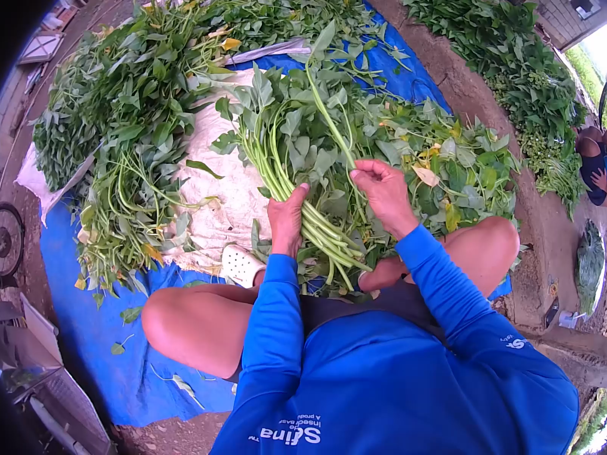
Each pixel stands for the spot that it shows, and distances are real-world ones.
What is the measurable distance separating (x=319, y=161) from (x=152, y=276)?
720 millimetres

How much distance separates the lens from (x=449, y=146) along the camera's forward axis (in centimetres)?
62.4

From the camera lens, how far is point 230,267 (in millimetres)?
728

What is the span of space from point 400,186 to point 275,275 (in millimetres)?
270

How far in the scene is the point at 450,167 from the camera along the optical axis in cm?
58.8

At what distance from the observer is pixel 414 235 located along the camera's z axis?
1.166 feet

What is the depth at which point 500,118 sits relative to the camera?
1.950ft

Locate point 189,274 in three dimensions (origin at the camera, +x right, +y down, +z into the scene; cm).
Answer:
(-40.0, 15.9, 73.2)

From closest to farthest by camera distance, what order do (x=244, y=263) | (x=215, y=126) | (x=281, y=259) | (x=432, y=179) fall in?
(x=281, y=259) < (x=432, y=179) < (x=244, y=263) < (x=215, y=126)

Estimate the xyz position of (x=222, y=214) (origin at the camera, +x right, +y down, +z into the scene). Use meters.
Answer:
(-0.278, -0.046, 0.772)

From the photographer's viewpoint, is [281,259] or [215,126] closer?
[281,259]

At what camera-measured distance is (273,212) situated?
0.481 metres

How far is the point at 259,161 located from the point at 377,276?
45.8cm

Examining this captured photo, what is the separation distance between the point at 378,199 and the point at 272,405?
0.349 metres

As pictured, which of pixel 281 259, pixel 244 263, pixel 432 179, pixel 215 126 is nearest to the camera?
pixel 281 259

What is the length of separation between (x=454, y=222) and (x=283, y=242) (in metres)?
0.504

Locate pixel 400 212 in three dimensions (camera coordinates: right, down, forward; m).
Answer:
(0.154, -0.025, 0.351)

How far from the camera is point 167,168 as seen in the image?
2.409ft

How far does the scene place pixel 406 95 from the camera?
85.8 centimetres

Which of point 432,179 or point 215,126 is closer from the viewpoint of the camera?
point 432,179

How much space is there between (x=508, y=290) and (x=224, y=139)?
4.334 ft

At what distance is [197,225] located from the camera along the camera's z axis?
0.750m

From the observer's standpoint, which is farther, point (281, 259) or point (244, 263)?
point (244, 263)
